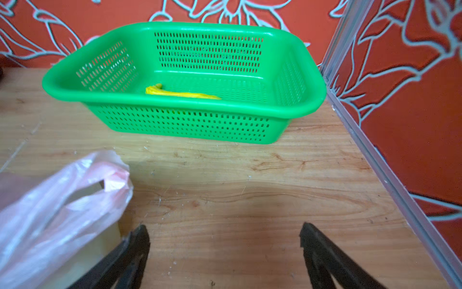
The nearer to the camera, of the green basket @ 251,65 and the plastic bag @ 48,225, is the plastic bag.
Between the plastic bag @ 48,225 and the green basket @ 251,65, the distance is three hundred ninety-three millimetres.
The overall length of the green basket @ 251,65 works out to three hundred sixty-eight millimetres.
